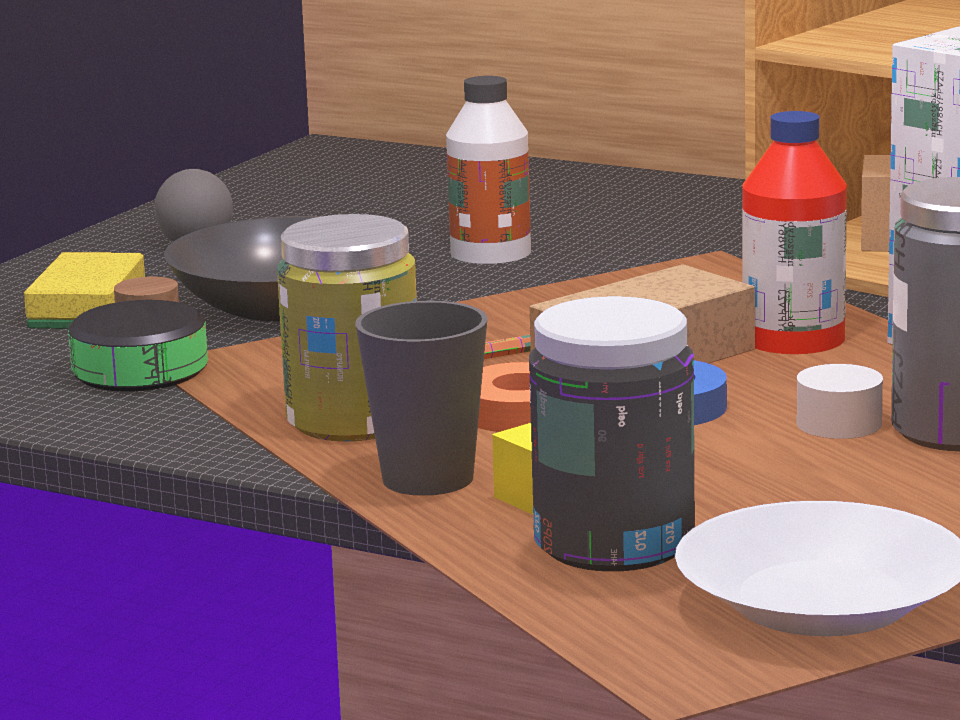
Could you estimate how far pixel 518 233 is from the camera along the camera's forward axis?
189.3cm

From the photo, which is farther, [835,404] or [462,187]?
[462,187]

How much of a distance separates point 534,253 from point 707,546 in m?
0.60

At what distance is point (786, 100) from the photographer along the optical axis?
6.033ft

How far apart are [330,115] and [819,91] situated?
1.789ft

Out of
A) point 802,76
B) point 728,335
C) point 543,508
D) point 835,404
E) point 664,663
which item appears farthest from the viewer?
point 802,76

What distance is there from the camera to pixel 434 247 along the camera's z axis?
1935mm

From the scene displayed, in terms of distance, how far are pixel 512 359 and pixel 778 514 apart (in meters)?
0.35

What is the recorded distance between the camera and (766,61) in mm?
1811

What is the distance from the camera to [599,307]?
1.37m

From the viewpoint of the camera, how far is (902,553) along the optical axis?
134.2 cm

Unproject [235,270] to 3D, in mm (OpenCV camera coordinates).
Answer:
(-168, -62, 1849)

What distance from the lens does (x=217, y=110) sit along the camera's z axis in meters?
4.62

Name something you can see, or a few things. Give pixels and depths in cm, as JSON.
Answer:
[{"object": "bottle", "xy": [488, 177], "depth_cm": 187.2}, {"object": "jar", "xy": [612, 433], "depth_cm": 133.1}]

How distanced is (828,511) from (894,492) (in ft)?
0.30

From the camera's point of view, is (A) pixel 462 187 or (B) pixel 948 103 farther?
(A) pixel 462 187

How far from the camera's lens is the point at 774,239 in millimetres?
1656

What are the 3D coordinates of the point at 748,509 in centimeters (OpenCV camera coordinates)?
(13.7, 7.6, 137.1)
